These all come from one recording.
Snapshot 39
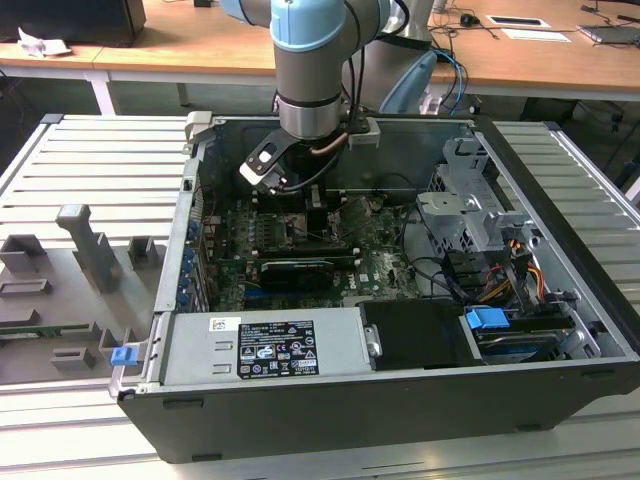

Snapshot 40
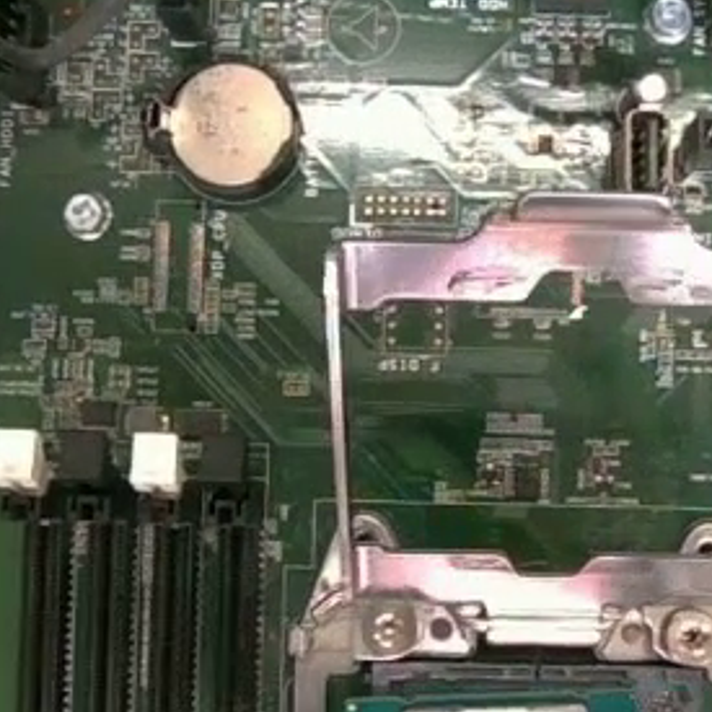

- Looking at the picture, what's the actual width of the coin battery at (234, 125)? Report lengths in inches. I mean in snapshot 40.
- 0.9 in
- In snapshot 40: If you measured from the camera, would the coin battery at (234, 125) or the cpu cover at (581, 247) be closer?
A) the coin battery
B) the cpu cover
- B) the cpu cover
